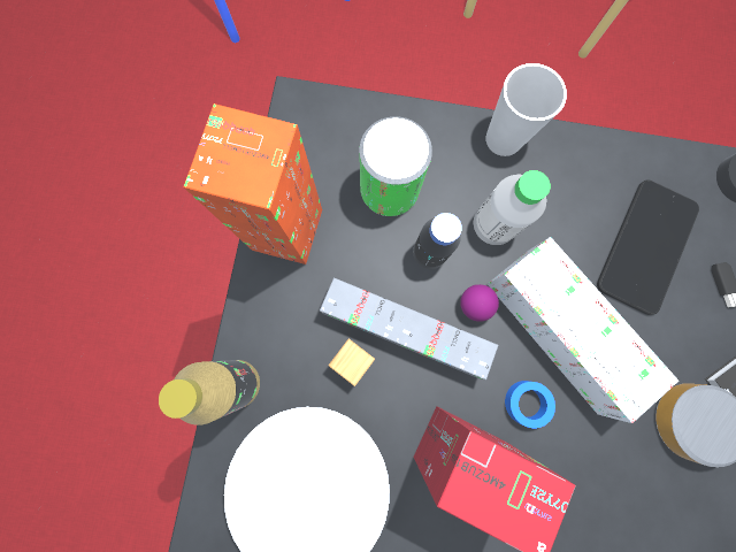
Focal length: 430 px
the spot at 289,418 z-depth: 47.1 cm
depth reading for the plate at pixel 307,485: 47.2 cm
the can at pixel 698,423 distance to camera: 45.8 cm
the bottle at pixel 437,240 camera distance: 42.3 cm
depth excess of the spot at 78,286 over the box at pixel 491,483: 86.2 cm
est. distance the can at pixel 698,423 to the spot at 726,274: 18.4 cm
